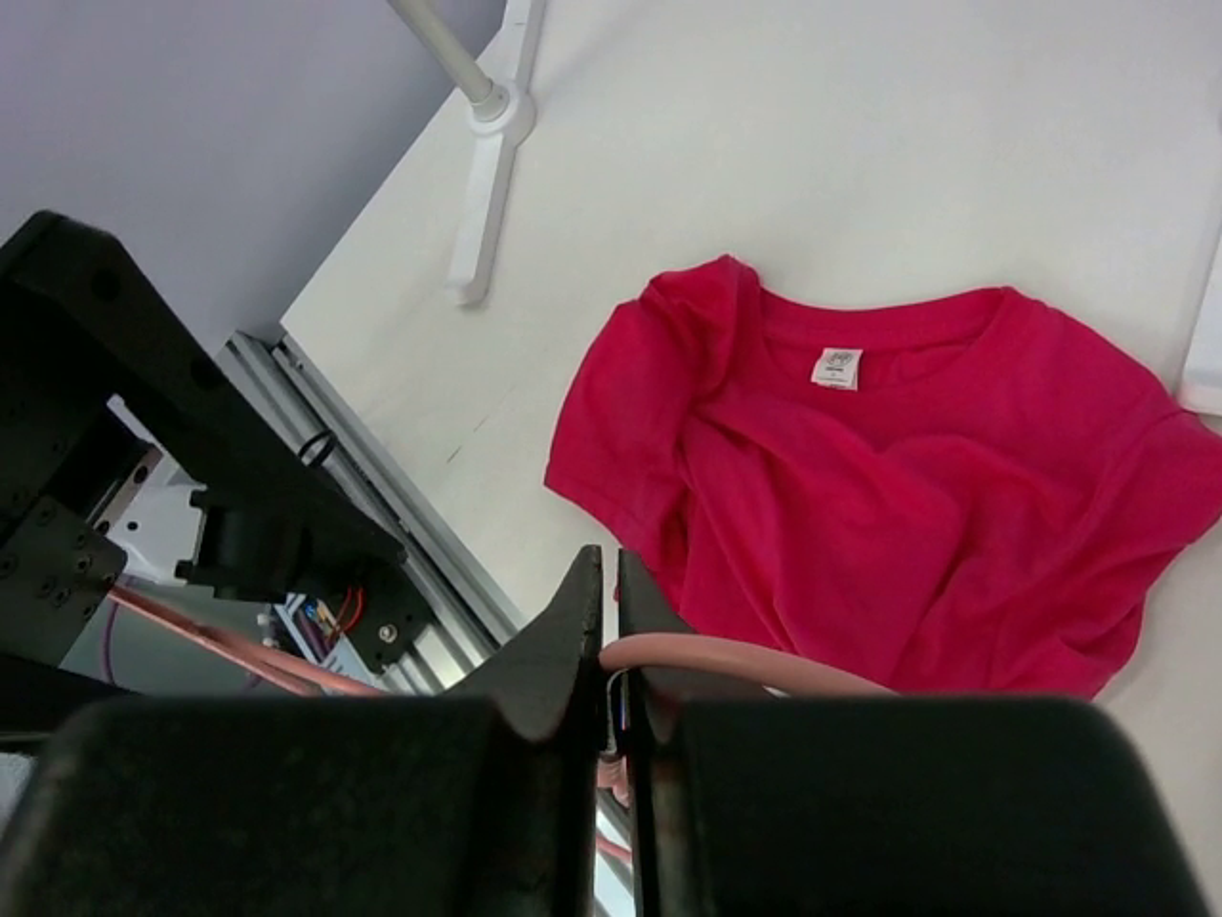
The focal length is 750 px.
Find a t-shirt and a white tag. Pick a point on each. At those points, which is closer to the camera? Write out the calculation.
T-shirt: pixel (940, 495), depth: about 40.4 cm
White tag: pixel (837, 363), depth: about 47.2 cm
Compare the depths: 40.4 < 47.2
Closer: t-shirt
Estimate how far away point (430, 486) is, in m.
0.608
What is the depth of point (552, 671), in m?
0.086
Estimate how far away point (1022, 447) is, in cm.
40.4
